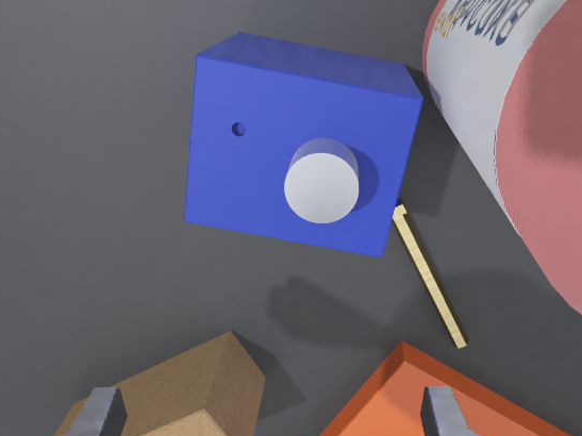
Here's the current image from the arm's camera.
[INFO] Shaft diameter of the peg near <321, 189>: 2 cm
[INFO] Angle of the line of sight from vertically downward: 24°
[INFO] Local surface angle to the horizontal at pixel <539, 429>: 90°
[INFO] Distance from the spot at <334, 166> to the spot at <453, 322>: 13 cm
